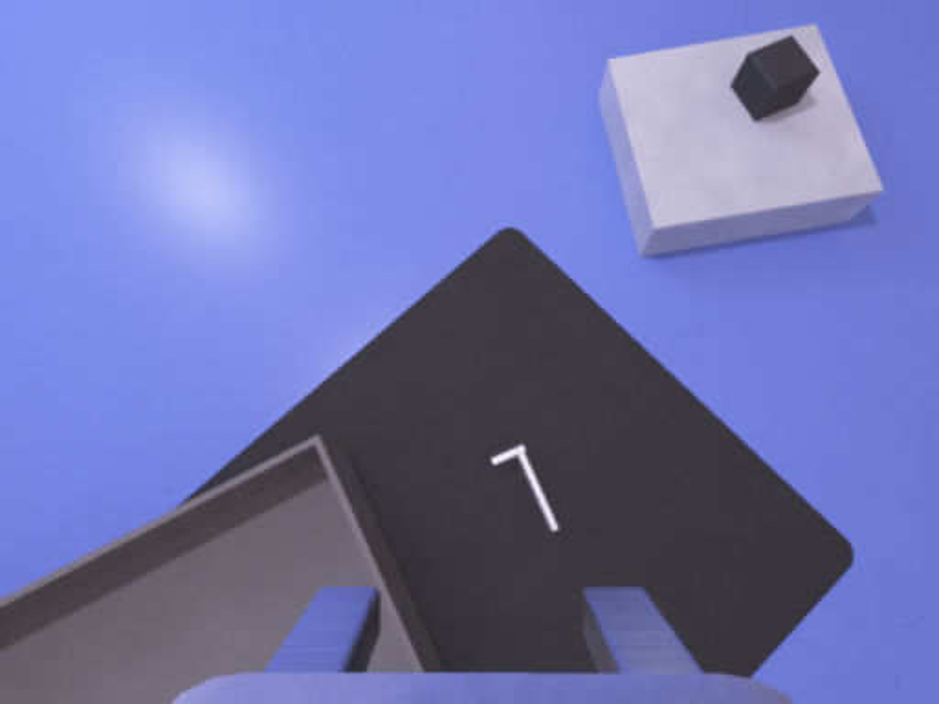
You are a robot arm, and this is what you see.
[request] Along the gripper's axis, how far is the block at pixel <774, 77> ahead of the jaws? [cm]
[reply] About 18.8 centimetres along the axis.
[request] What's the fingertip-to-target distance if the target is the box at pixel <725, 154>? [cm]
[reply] 30.8 centimetres, roughly.
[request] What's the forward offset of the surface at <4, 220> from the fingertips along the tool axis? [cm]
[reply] Estimated 25.9 centimetres.
